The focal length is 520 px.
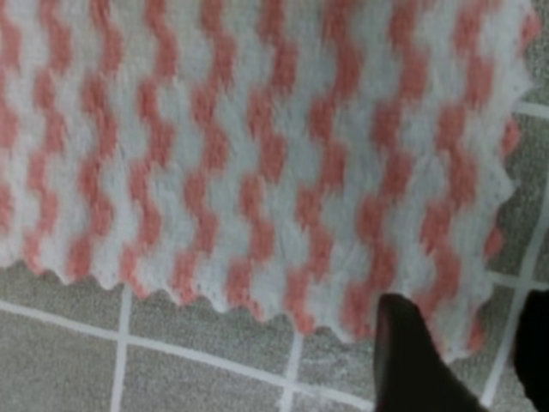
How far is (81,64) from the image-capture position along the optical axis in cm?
13.6

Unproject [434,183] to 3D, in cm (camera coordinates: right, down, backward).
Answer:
(3.9, -0.9, -12.1)

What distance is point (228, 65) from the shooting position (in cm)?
12.8

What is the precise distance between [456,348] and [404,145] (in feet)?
0.165

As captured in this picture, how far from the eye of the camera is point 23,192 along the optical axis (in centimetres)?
14.5

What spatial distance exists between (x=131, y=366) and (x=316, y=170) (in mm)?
76

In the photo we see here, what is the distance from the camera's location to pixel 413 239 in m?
0.125

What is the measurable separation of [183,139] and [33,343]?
3.03 inches

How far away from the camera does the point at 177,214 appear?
0.137 meters

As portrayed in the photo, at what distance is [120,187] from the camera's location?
0.139 meters

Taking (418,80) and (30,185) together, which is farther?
(30,185)

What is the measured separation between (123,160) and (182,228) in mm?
24

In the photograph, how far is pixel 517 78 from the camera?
114mm

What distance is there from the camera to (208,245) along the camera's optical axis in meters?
0.136

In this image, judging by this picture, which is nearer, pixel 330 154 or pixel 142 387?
pixel 330 154

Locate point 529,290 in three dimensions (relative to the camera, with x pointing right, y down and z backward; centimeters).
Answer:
(6.1, 1.6, -12.1)

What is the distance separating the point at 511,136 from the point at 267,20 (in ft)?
0.202

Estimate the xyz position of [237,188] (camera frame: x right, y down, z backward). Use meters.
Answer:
(-0.007, -0.008, -0.132)

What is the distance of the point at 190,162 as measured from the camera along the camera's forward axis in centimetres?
13.4

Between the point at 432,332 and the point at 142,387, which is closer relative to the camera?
the point at 432,332
